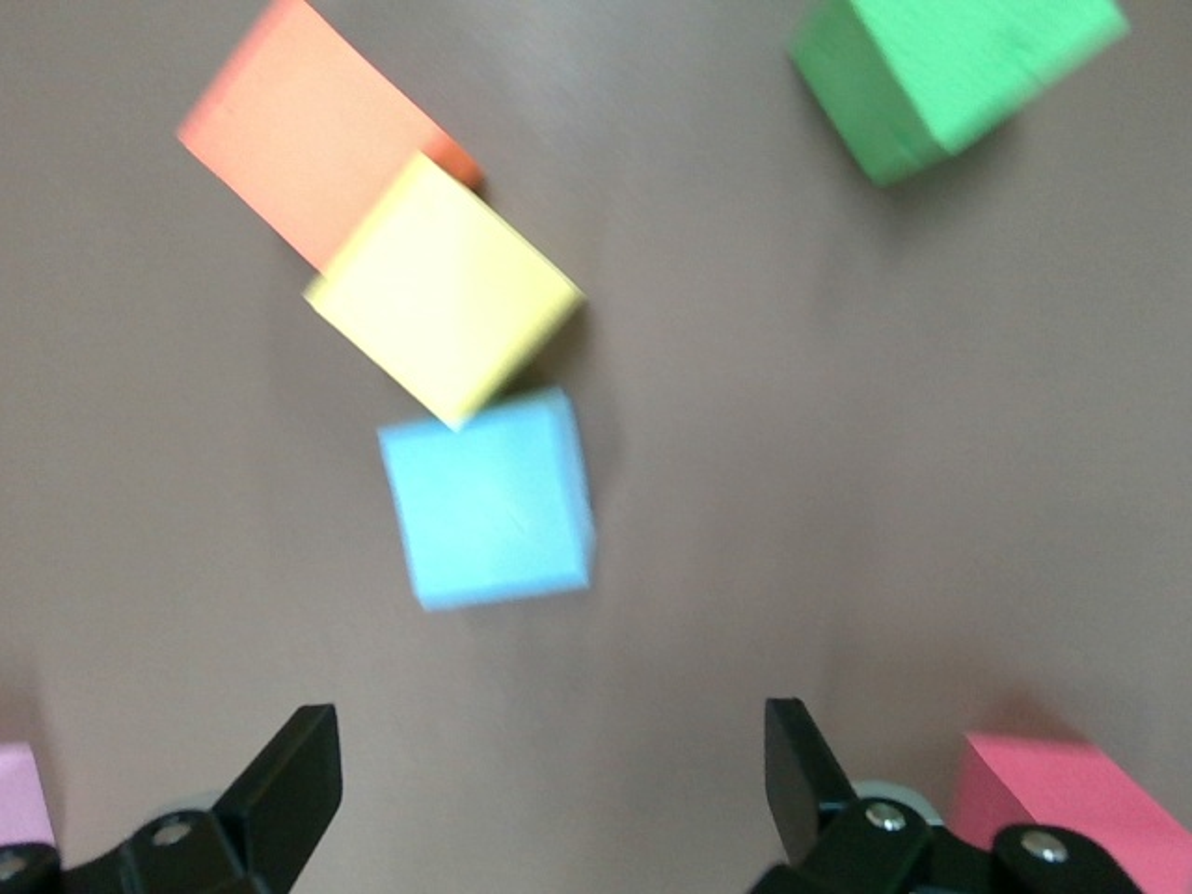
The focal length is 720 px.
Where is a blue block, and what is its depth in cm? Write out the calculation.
Location: (490, 494)
Edges: (473, 418), (515, 597)
Span in the image = √((515 − 473)² + (597 − 418)²) = 184 px
True span ≈ 6.3 cm
Distance from the camera = focal length × true span ÷ span in the image = 720 × 6.3 ÷ 184 = 24.7 cm
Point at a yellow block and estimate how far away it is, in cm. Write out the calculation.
Location: (436, 287)
Edges: (362, 223), (523, 364)
Span in the image = √((523 − 362)² + (364 − 223)²) = 214 px
True span ≈ 6.7 cm
Distance from the camera = focal length × true span ÷ span in the image = 720 × 6.7 ÷ 214 = 22.5 cm
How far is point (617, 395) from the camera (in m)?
0.29
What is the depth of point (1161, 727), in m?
0.32
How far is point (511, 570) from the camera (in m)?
0.24
